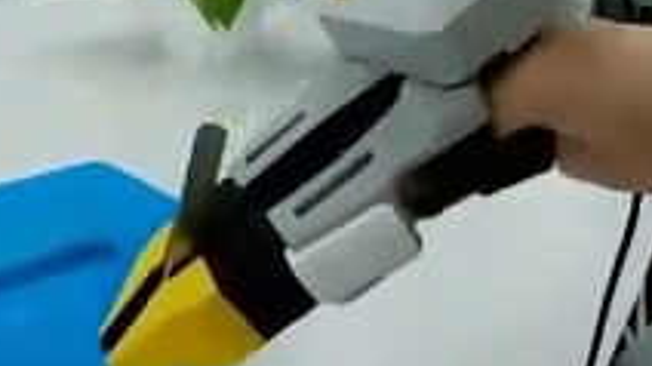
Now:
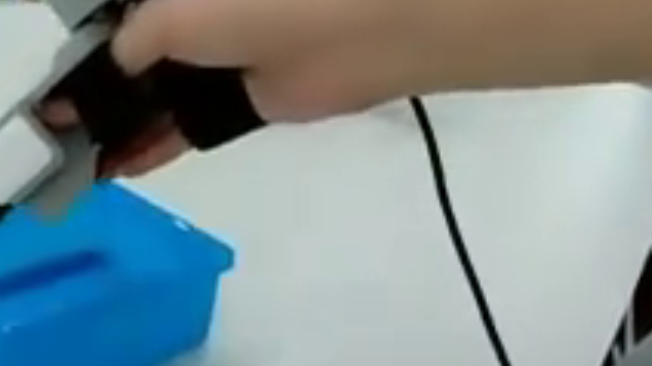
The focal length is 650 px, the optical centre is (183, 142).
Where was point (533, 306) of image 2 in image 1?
[545, 289]
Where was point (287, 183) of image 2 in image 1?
hidden
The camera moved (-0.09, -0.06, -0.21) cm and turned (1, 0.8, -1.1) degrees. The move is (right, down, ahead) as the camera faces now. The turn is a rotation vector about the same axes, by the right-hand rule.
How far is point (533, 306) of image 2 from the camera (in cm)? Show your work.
Same point in image 1: (545, 289)
Lens distortion: too large to triangulate
Estimated depth ≈ 38.0 cm
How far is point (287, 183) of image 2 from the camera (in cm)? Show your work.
Same point in image 1: hidden, so can't triangulate
Estimated depth ≈ 54.0 cm
